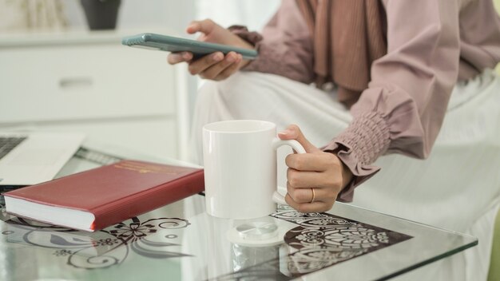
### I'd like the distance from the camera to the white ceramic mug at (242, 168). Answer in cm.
~93.5 cm

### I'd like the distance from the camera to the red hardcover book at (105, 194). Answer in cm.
~99.1 cm

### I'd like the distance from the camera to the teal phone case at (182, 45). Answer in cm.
~113.0 cm

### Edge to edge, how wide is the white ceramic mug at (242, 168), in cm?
~9.5 cm

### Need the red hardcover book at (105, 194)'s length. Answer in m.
~0.200 m

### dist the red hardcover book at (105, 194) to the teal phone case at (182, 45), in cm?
~22.4 cm

